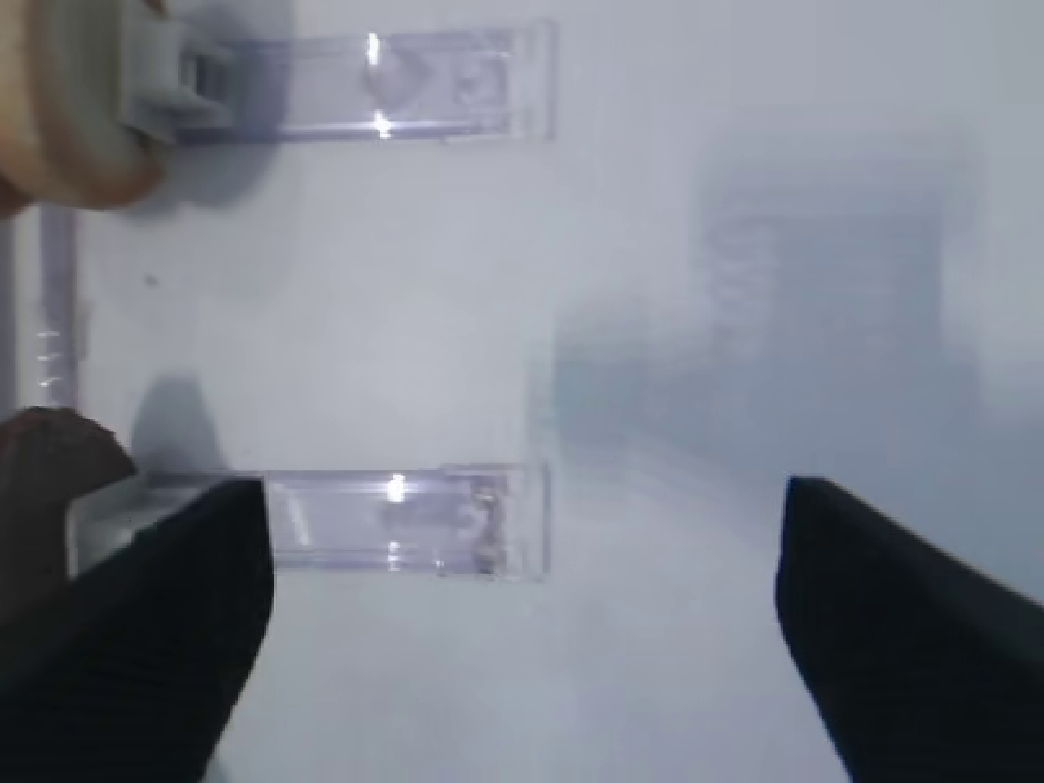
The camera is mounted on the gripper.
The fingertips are 5.7 inches off the table.
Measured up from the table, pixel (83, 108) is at 2.4 inches.
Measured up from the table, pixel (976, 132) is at 0.0 inches.
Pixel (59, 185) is 2.6 inches above the table.
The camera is 10.4 inches above the table.
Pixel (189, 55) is 1.2 inches above the table.
